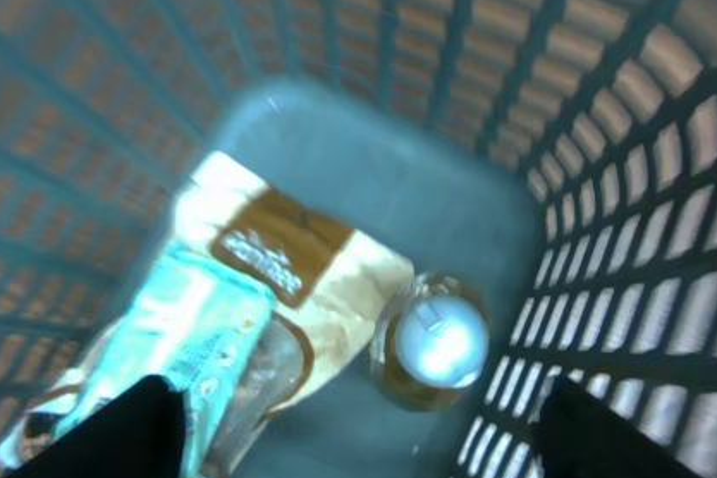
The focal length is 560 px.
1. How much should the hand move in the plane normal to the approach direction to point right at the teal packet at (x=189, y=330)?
Left: 83mm, down: 122mm
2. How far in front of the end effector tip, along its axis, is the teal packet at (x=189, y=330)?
175mm
